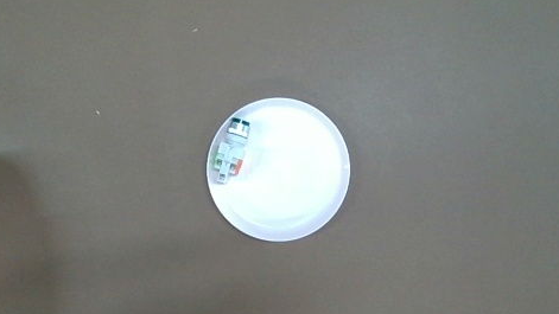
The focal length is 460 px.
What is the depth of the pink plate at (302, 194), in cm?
59.6
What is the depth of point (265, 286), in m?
0.625
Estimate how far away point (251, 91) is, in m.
0.601
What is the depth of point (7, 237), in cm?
62.6
